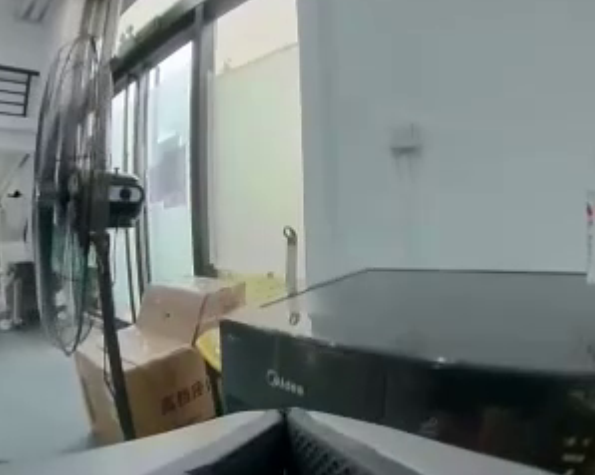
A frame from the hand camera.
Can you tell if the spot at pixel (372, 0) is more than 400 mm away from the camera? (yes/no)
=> yes
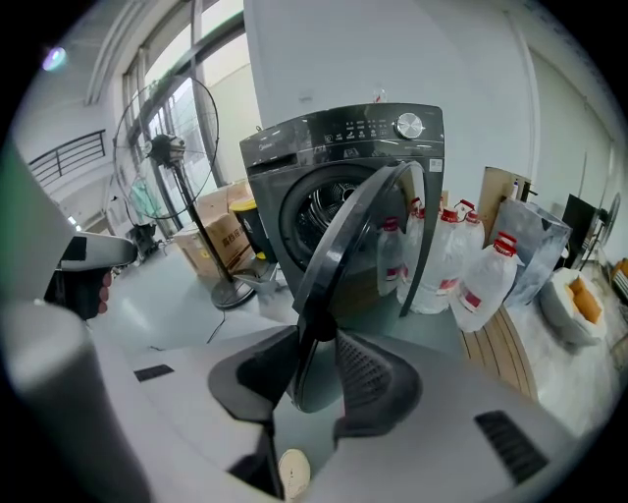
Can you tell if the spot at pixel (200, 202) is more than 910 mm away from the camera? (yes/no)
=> yes
